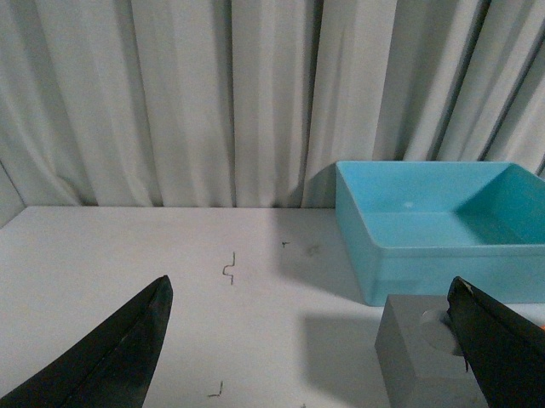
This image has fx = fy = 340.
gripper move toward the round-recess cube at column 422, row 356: right: 4.5 in, down: 6.9 in and forward: 4.0 in
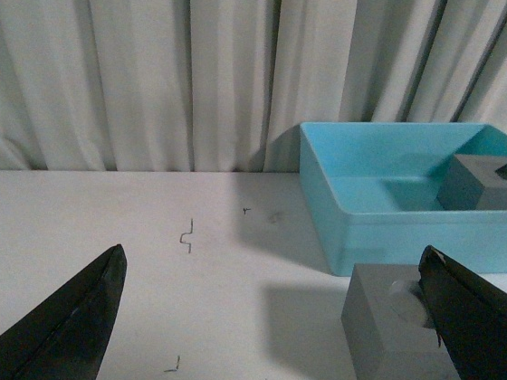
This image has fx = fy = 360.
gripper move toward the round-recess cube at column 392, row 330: right: 4.6 in, down: 6.9 in and forward: 4.1 in
